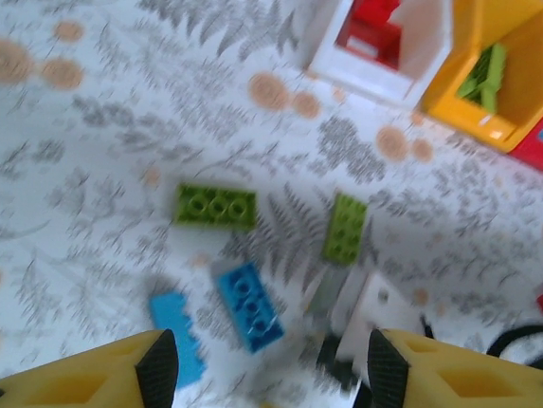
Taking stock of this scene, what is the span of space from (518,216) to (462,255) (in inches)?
4.51

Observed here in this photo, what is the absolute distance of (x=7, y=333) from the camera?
0.778 feet

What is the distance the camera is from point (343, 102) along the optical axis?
390 millimetres

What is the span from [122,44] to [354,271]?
268 mm

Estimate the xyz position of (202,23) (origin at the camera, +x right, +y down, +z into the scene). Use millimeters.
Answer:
(-65, -169, 347)

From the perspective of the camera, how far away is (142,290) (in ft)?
0.901

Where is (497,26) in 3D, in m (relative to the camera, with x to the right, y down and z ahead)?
(0.285, -0.225, 0.472)

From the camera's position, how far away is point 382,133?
15.76 inches

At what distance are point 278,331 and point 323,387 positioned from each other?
0.073 meters

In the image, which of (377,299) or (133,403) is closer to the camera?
(133,403)

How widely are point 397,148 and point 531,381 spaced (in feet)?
1.196

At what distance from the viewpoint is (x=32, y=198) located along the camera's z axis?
0.261m

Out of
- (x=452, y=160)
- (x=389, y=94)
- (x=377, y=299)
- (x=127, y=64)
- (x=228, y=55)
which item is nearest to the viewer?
(x=377, y=299)

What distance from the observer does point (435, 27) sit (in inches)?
14.39

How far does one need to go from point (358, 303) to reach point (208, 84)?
0.781 feet

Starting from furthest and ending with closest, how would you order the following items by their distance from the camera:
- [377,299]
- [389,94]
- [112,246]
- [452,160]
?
1. [452,160]
2. [389,94]
3. [112,246]
4. [377,299]

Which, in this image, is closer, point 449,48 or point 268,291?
point 268,291

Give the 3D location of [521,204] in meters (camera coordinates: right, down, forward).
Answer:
(0.313, 0.001, 0.462)

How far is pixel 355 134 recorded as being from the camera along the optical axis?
386 millimetres

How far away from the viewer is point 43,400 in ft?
0.201

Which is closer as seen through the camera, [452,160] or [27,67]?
[27,67]

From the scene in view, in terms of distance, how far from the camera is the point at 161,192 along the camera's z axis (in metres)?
0.297

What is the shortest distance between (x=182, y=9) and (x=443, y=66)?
0.280m
